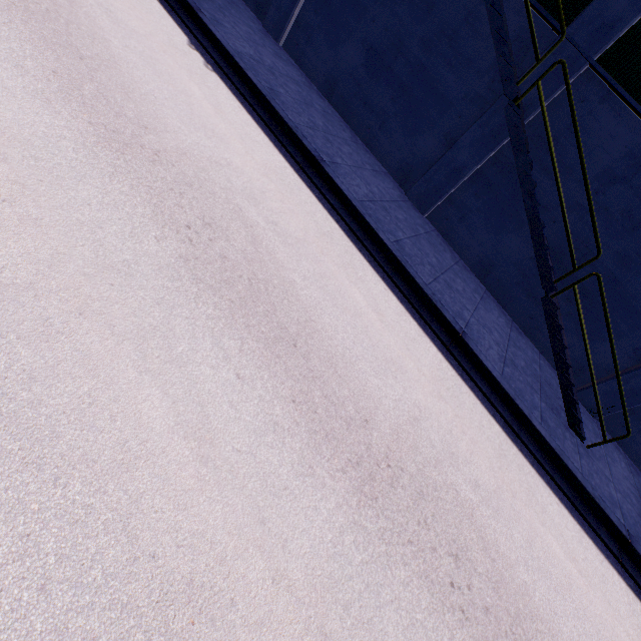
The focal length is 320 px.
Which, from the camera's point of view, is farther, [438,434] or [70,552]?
[438,434]

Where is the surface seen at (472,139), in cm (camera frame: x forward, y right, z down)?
(909, 431, -513)

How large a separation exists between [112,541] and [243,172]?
17.2 feet

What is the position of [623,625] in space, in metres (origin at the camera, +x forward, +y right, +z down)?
(4.96, 4.69, 4.72)

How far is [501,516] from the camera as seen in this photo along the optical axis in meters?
4.59

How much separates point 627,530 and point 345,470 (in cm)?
709

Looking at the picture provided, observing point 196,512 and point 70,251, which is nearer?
point 196,512

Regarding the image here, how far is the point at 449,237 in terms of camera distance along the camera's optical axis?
34.0 feet

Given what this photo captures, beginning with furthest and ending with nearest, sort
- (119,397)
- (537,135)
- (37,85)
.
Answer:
(537,135) > (37,85) > (119,397)

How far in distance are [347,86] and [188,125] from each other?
25.3ft

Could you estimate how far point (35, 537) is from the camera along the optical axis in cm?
182

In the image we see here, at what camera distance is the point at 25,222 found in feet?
9.04

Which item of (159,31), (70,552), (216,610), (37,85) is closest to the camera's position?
(70,552)

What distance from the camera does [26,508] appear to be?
1.86 metres

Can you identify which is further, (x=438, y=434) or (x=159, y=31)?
(x=159, y=31)

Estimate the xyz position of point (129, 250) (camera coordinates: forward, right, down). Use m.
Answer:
(3.24, -1.93, -0.70)

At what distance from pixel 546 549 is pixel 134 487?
19.1 ft

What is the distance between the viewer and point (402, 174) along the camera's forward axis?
10.6m

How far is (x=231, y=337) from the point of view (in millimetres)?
3424

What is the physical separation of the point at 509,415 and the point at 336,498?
196 inches

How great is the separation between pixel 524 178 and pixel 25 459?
872cm

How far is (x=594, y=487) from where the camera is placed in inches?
261

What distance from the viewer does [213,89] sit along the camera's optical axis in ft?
21.6
